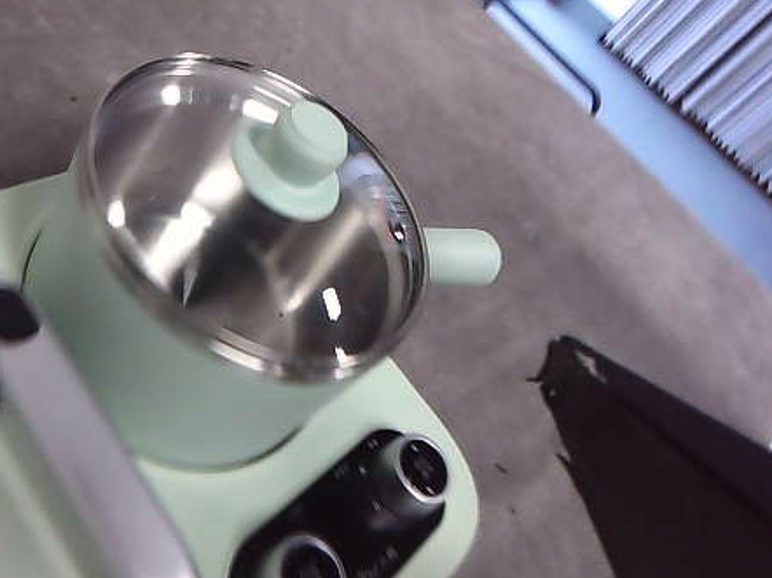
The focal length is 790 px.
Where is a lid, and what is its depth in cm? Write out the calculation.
Position in the image: (254, 219)
Edges: (96, 114), (407, 321)
Apparent size = sqrt((407 - 96)^2 + (321 - 114)^2) = 374 px
Physical size ≈ 14.9 cm
Distance from the camera = focal length * physical size / apparent size = 790 * 14.9 / 374 = 31.5 cm
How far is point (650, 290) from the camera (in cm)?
71.0
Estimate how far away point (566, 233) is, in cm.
70.5
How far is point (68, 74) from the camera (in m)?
0.532
